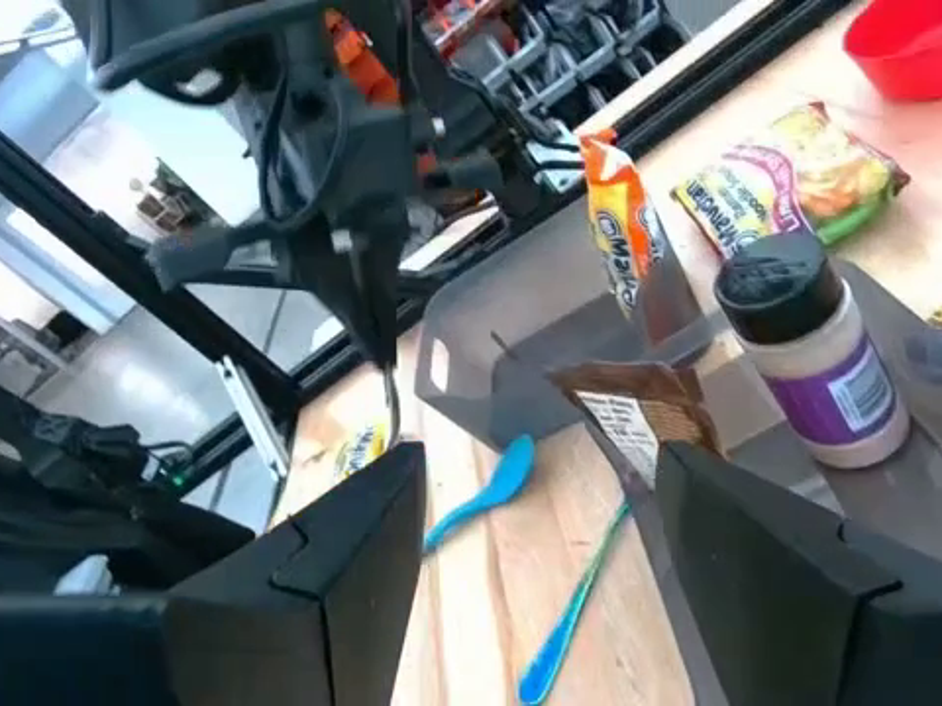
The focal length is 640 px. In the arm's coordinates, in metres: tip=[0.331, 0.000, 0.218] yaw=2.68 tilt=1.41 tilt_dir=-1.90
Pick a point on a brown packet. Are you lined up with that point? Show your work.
Brown packet: at (638, 399)
Where the gripper would land if it went straight down: below the image
Error right in the image ≈ -0.006 m
Error up in the image ≈ 0.128 m
Image right, in the arm's axes = (cos(yaw), sin(yaw)) = (cos(2.68), sin(2.68)) = (-0.895, 0.445)
Image up, in the arm's axes = (-sin(yaw), cos(yaw)) = (-0.445, -0.895)
Move = error right × image right + error up × image up = -0.006 × (-0.895, 0.445) + 0.128 × (-0.445, -0.895) = (-0.052, -0.117) m
New position = tip + move = (0.331, 0.000) + (-0.052, -0.117) = (0.279, -0.117) m
Length of the move = √((-0.052)² + (-0.117)²) = 0.128 m
Lined up (within 0.02 m)? 0.128 ≥ 0.02, so no
